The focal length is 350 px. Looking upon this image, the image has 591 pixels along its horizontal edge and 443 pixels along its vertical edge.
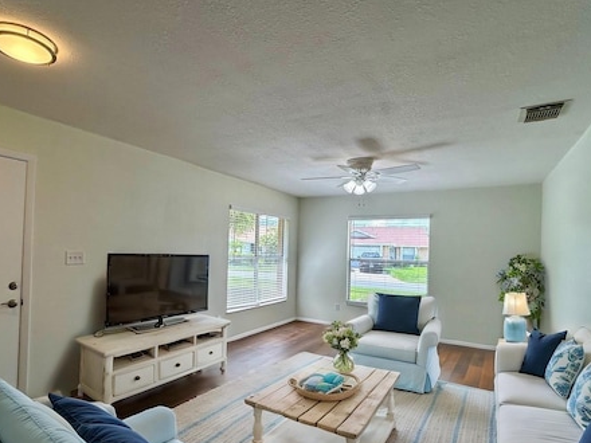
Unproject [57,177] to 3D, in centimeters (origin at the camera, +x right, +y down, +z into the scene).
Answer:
(-212, -39, 282)

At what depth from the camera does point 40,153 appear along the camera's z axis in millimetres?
2713

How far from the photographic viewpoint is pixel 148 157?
146 inches

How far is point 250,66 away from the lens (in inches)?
81.2

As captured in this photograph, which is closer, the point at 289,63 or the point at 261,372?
the point at 289,63

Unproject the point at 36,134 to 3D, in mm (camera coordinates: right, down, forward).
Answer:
(-2196, -734, 2692)

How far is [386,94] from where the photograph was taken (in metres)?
2.51

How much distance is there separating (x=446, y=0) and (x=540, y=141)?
2522mm

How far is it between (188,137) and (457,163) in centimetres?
301

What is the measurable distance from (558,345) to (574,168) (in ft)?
5.66

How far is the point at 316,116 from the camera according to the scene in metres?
2.84

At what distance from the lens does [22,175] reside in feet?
8.45

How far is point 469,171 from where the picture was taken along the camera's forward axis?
15.6 ft

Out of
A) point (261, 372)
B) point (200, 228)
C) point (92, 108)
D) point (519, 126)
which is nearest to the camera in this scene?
point (92, 108)

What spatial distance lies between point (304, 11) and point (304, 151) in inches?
84.8

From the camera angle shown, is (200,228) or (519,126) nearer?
(519,126)

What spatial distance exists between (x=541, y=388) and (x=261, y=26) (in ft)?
9.84

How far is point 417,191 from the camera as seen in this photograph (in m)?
6.15

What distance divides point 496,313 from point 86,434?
5795mm

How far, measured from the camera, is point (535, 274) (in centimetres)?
516

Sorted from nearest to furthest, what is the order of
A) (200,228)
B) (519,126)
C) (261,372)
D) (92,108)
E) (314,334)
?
(92,108) → (519,126) → (261,372) → (200,228) → (314,334)

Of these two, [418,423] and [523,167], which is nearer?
[418,423]

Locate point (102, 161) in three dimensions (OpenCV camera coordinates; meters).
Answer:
(-1.91, -0.59, 3.21)
